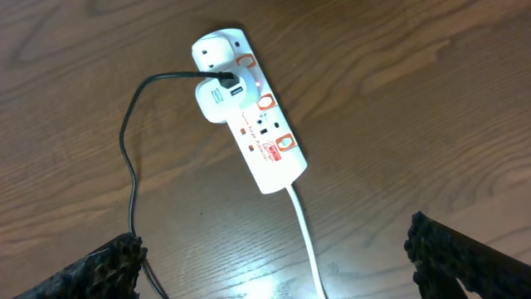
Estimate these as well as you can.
Say whether the arm needs to shift left or right to align with the white adapter seen at (242, 105).
A. right
B. left
=> B. left
How much more forward travel do the fingers need to be level with the white adapter seen at (242, 105)?
A. 2.2 inches
B. 4.3 inches
C. 8.4 inches
=> C. 8.4 inches
